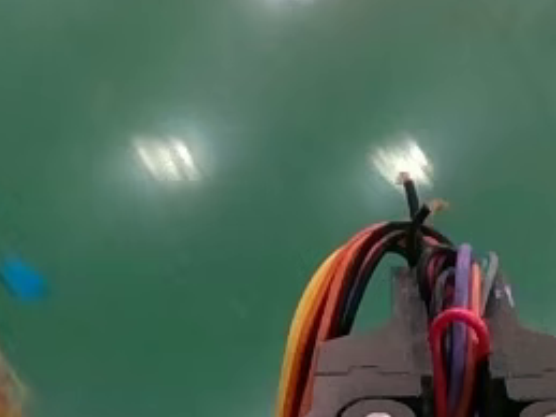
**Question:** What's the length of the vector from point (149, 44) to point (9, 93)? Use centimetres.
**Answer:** 49.9 centimetres

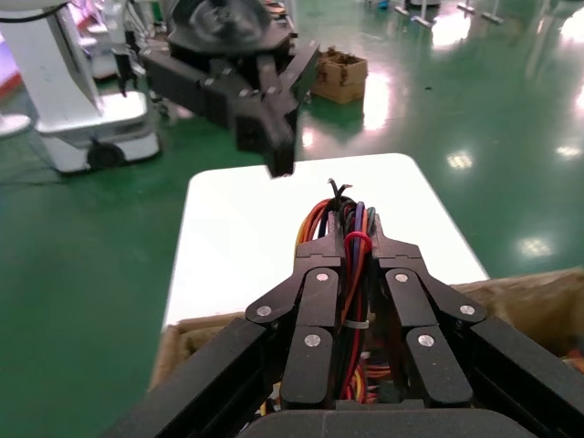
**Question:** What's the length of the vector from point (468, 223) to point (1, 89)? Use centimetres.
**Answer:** 393.6 centimetres

